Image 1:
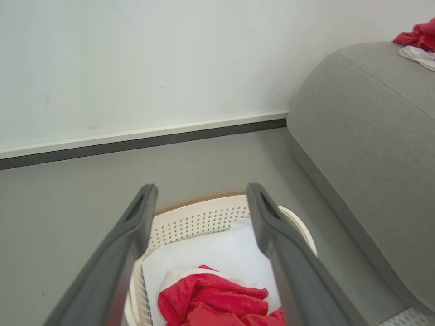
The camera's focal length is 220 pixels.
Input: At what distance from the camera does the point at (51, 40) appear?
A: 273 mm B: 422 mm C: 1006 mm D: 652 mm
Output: B
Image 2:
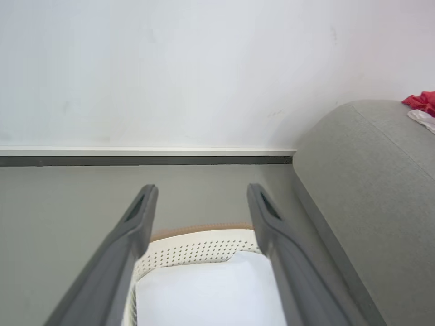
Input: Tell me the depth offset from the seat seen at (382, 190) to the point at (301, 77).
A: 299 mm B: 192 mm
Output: B
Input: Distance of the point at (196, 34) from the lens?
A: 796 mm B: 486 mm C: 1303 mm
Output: B
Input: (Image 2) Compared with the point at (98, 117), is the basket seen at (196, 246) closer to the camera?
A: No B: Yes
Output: B
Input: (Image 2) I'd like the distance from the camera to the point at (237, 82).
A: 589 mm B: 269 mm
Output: A
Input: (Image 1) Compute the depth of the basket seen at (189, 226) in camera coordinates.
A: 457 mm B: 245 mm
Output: A
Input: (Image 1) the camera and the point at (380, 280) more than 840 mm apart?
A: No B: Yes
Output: A
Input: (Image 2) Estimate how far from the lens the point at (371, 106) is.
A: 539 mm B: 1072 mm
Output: A
